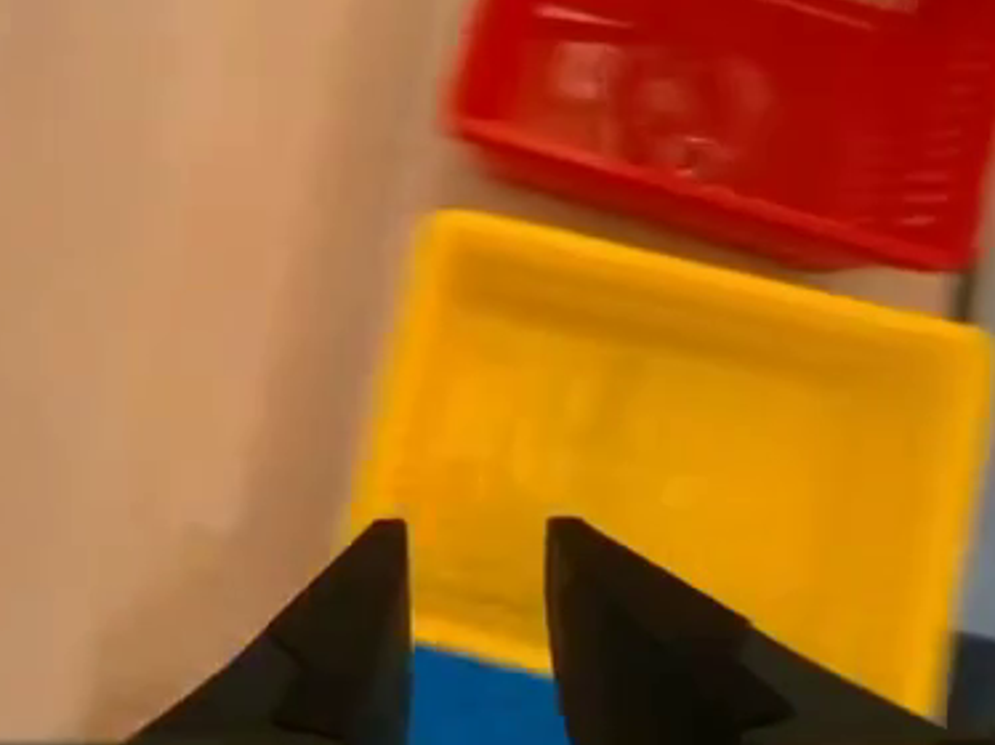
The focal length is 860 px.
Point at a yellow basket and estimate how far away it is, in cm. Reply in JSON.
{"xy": [722, 411], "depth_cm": 28.4}
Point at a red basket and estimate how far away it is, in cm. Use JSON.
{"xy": [751, 94], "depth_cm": 30.2}
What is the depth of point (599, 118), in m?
0.30
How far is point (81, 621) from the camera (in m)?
0.34
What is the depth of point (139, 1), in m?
0.37
